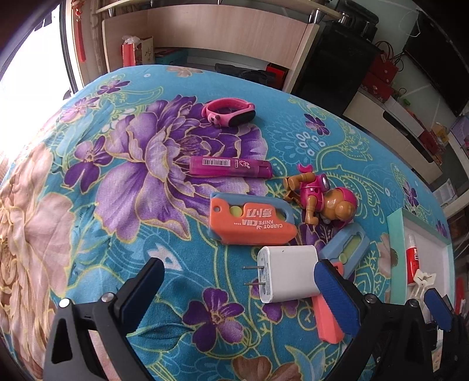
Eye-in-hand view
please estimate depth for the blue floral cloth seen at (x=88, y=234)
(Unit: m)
Its depth is about 0.116 meters.
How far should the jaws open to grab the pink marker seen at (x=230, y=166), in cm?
The pink marker seen at (x=230, y=166): about 1.9 centimeters.
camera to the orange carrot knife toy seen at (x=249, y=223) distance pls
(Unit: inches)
I'd estimate 5.2 inches.
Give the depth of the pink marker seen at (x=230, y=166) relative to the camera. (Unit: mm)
It's roughly 167 millimeters from the lens.
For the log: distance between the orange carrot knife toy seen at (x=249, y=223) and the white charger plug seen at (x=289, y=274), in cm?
It comes to 4.7 centimeters.
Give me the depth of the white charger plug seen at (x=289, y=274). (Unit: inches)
Roughly 4.5 inches.
